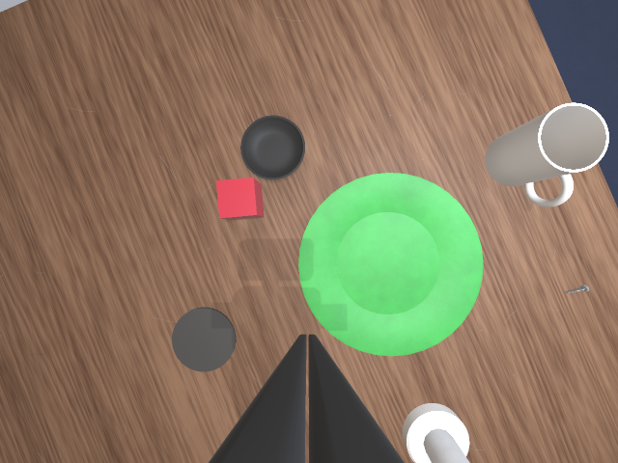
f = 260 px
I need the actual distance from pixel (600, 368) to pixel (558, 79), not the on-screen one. About 0.435 m
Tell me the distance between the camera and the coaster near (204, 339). About 0.391 m
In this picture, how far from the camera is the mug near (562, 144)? About 0.345 m
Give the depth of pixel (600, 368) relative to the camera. About 0.384 m
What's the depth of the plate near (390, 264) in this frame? About 0.386 m
